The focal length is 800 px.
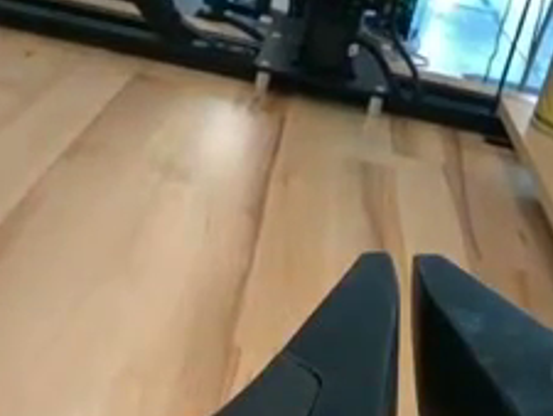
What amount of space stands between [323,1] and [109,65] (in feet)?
0.657

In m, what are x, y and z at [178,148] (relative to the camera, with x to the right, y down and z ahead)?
(-0.070, -0.043, 0.583)

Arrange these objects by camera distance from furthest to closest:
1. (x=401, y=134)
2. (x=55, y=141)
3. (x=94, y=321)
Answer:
(x=401, y=134)
(x=55, y=141)
(x=94, y=321)

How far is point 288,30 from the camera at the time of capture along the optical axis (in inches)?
31.31

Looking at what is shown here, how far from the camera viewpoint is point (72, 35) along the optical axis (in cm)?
74.6

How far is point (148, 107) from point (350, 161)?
0.165 m

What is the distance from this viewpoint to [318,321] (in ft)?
0.275

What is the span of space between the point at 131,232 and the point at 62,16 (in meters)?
0.361

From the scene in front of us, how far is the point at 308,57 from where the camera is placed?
74.6 centimetres

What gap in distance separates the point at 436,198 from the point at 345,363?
537mm

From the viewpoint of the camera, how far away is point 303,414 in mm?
65

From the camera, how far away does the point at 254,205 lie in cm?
52.7

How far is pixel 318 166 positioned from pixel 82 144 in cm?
17.2

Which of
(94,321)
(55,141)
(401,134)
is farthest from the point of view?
(401,134)

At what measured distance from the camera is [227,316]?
0.413m

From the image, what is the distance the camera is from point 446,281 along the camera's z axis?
3.72 inches

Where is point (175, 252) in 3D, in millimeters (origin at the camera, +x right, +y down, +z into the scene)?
(-56, 24, 459)

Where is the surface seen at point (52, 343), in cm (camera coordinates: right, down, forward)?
(-9.9, 5.9, 36.9)

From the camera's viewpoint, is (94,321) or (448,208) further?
(448,208)

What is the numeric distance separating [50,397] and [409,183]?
347mm

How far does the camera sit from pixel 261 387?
70 mm
